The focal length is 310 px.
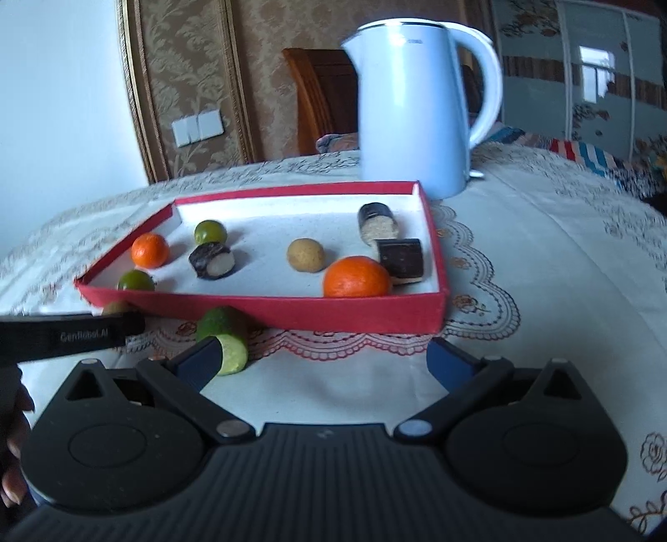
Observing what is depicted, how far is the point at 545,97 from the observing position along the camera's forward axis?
7.442 feet

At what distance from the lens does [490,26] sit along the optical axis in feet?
6.897

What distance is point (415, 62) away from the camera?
11.48 inches

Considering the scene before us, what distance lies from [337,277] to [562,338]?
0.154m

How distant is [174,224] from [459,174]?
1.232ft

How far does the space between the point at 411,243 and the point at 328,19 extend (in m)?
1.451

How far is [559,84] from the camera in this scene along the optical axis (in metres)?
2.056

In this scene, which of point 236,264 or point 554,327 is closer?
point 554,327

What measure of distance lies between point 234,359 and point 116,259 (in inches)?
8.58

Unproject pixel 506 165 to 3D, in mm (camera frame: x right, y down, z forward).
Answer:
(325, -174, 465)

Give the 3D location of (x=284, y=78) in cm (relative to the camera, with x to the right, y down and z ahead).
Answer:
(-15.9, -75.9, 111.1)

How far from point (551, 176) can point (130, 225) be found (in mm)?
704

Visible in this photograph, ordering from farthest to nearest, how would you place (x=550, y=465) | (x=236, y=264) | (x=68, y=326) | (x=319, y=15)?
(x=319, y=15), (x=236, y=264), (x=68, y=326), (x=550, y=465)

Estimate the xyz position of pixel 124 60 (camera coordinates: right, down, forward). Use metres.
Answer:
(-0.615, -0.629, 0.659)

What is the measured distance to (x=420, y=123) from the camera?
12.89 inches

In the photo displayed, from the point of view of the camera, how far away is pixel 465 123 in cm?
34.2

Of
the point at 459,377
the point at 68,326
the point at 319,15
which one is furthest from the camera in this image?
the point at 319,15

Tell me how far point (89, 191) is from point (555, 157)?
133.0 cm

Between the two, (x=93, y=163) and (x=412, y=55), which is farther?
(x=93, y=163)

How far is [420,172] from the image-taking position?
353 millimetres

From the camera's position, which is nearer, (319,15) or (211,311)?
(211,311)

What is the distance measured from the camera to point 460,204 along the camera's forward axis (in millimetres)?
338

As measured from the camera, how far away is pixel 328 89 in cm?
114.0
